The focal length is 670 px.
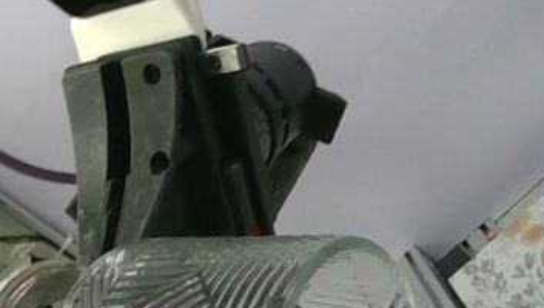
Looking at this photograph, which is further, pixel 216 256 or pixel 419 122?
pixel 419 122

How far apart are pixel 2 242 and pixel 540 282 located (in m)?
0.640

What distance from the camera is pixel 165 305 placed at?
0.484ft

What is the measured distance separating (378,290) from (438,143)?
29.41 inches

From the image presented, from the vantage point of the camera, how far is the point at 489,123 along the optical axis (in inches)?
34.84

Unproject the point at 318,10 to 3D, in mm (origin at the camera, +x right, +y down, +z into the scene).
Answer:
(50, -166, 819)

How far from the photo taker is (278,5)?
812 mm

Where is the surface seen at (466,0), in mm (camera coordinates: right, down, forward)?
(218, -174, 833)

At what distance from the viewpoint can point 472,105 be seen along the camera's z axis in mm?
875

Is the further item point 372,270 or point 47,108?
point 47,108

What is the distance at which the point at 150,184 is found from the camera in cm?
24.0

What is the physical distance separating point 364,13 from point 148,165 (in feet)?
2.050

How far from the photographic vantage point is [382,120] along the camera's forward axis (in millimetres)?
871

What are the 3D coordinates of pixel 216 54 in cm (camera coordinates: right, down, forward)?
(-2.2, -3.7, 25.7)

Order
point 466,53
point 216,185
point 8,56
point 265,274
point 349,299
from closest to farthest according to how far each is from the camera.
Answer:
1. point 265,274
2. point 349,299
3. point 216,185
4. point 8,56
5. point 466,53

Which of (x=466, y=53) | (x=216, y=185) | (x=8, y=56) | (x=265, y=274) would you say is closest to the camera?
(x=265, y=274)

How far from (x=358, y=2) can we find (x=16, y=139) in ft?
1.479

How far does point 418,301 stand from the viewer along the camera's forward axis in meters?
0.841

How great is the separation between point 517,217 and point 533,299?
0.131 m

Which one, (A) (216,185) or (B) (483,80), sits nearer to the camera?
(A) (216,185)

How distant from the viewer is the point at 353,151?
881mm

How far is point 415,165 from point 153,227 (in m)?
0.693

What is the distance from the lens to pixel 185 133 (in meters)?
0.252
